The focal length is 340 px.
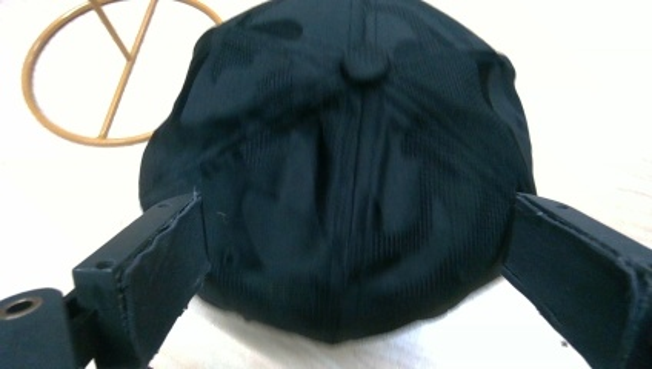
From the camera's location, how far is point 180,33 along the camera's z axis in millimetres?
285

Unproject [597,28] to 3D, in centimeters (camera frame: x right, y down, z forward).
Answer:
(24.6, -14.1, 30.0)

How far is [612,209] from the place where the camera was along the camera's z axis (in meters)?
0.230

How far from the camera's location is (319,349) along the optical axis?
0.193 m

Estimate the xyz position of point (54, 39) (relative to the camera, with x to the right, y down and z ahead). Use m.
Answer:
(-0.232, -0.124, 0.285)

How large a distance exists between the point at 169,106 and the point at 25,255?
0.438 ft

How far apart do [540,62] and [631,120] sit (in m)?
0.081

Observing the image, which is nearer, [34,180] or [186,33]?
[34,180]

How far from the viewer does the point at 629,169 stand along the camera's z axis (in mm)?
243

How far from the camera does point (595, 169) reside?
0.242 meters

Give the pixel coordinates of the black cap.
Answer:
[339, 177]

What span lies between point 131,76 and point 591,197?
357 millimetres

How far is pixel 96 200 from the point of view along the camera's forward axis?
0.736 ft

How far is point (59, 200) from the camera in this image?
0.733ft

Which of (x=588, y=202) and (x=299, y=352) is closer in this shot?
(x=299, y=352)

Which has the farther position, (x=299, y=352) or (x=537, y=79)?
(x=537, y=79)

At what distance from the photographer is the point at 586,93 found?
270 mm

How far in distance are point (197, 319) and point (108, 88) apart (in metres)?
0.193
